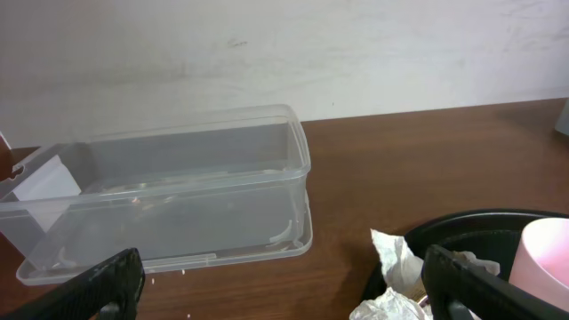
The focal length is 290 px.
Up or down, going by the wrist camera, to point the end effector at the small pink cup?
down
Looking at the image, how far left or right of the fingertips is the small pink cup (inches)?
right by 6.4
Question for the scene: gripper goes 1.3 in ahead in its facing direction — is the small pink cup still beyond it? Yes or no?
yes
